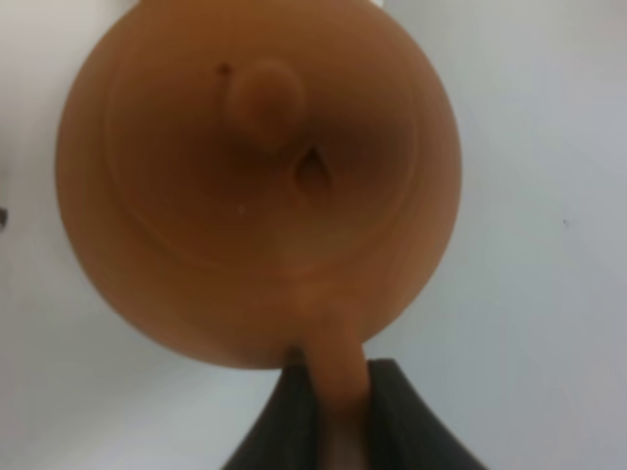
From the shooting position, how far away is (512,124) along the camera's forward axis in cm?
31.1

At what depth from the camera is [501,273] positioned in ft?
1.054

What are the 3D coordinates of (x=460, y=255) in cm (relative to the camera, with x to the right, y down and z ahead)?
(7.8, 1.0, 32.4)

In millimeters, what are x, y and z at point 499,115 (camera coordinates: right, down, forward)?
(95, -64, 313)

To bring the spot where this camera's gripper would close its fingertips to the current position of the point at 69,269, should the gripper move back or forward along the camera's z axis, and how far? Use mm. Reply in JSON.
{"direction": "forward", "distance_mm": 75}

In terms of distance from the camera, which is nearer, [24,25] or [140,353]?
[24,25]

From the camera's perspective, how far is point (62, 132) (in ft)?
0.576

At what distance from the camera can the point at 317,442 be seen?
10.4 centimetres

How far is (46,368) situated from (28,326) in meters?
0.019

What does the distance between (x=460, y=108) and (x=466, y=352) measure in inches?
5.25

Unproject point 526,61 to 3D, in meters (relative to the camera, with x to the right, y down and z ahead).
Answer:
(0.106, -0.089, 0.304)

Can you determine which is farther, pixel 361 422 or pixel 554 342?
pixel 554 342

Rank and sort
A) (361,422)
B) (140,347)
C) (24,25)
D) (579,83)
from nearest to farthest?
(361,422) → (24,25) → (140,347) → (579,83)

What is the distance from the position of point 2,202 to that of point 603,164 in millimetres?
262

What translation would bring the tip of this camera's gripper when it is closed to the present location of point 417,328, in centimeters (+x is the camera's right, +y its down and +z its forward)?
(5.4, 2.1, 21.3)

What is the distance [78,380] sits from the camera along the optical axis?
0.697 ft

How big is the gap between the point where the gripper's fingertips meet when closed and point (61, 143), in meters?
0.111

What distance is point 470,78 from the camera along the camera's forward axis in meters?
0.315

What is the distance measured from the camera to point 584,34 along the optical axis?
291 mm

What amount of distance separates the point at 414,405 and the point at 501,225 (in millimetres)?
239

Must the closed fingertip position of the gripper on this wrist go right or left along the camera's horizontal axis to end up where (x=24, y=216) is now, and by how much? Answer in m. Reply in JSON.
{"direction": "left", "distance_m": 0.088}

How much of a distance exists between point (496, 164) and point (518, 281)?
0.063 m

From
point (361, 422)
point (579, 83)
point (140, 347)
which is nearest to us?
point (361, 422)

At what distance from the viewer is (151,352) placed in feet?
0.788

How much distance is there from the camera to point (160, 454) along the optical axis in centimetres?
26.7

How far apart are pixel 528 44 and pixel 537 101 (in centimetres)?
2.9

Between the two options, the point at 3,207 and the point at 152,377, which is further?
the point at 152,377
